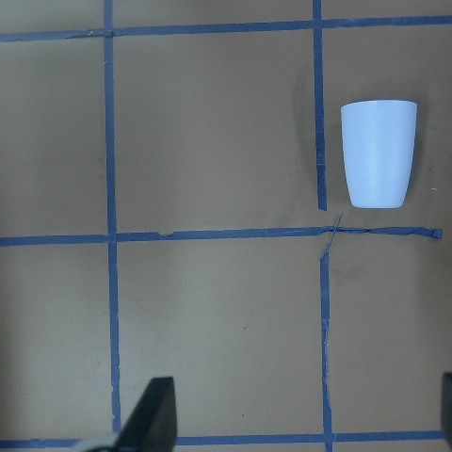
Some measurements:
Reaching the plastic cup at pixel (x=379, y=127) means the fingers travel 3.6 in to the right, 5.1 in up and 11.5 in forward.
